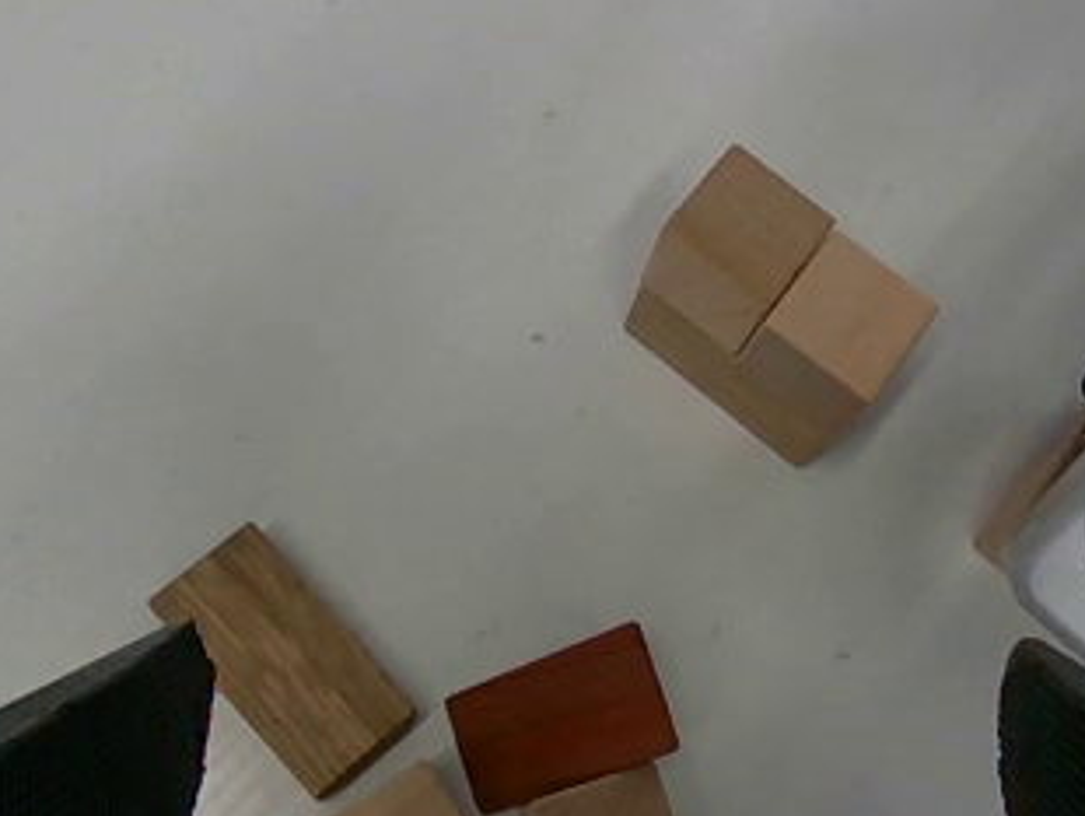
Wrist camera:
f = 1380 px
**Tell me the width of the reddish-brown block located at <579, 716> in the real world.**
2.8 centimeters

